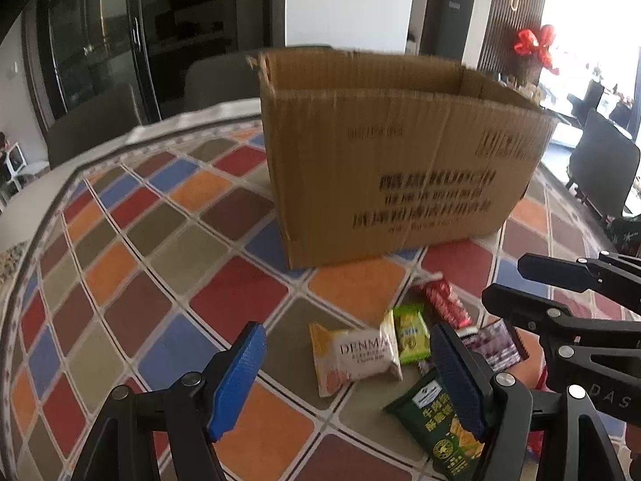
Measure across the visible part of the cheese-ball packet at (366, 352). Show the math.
Real span ≈ 5.7 cm
Edges: (313, 361), (397, 347)
Span in the image = √((397 − 313)² + (361 − 347)²) = 85 px
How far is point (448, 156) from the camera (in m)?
0.17
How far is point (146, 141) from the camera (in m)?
0.40
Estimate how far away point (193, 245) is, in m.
0.24
